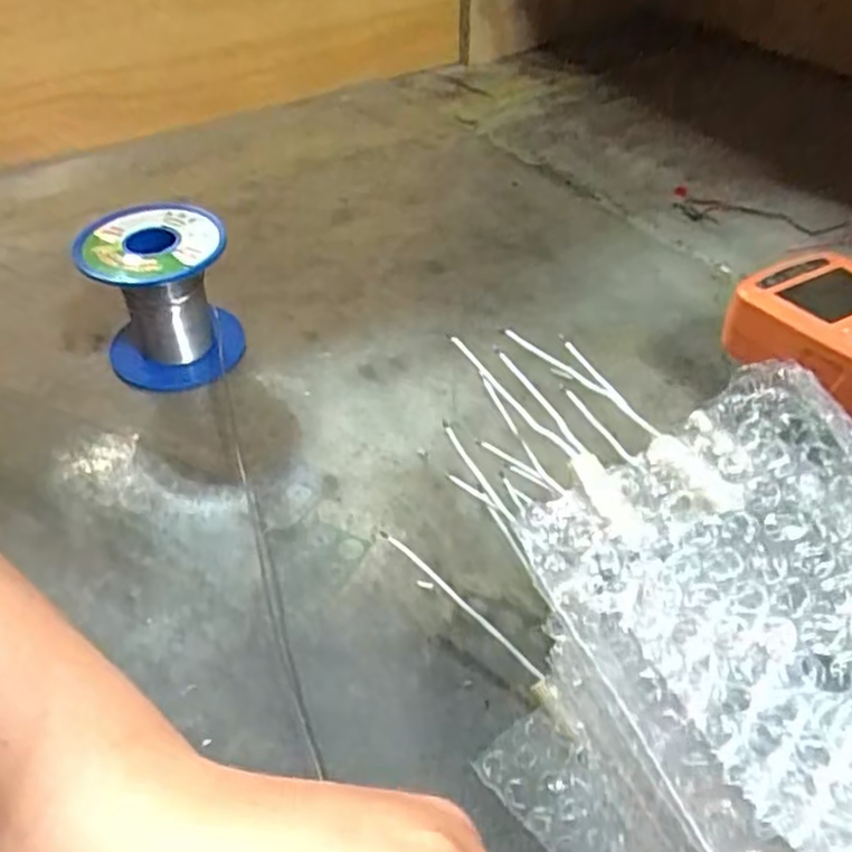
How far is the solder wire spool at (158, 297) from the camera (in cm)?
35.2
